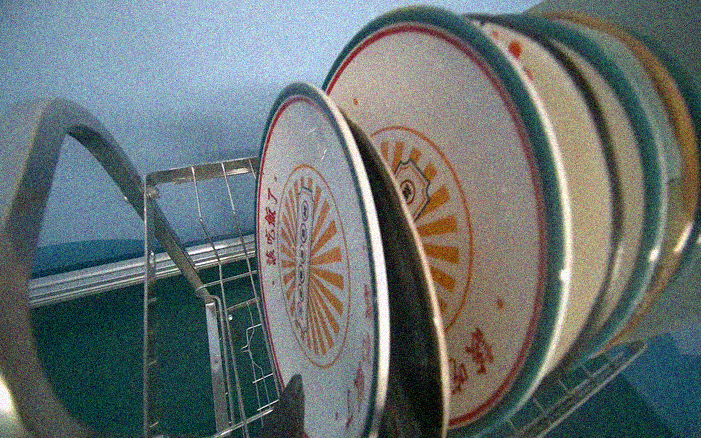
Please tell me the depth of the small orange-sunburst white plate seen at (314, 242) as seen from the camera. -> It's roughly 13.4 cm from the lens.
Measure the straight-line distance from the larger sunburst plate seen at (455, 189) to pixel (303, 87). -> They're about 7.3 cm apart.
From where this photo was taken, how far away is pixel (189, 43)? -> I'd estimate 24.9 cm.
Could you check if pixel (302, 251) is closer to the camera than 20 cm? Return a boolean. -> true
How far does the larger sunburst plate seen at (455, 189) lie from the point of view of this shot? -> Roughly 9.8 cm from the viewpoint.
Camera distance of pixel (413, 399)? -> Pixel (413, 399) sits about 7.2 cm away.
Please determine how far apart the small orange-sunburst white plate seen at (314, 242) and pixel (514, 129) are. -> Estimated: 9.7 cm.
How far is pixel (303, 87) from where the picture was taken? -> 10.1 cm.
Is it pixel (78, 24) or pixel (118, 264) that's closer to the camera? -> Pixel (78, 24) is closer.
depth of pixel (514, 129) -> Looks like 6.9 cm.
